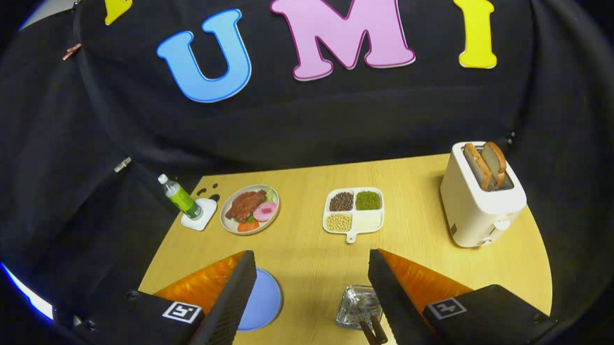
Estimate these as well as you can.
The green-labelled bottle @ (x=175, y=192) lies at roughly 67.8 cm from the camera.
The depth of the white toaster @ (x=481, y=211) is 32.4 cm.
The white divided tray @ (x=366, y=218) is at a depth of 57.7 cm.
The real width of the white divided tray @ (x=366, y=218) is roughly 16.5 cm.
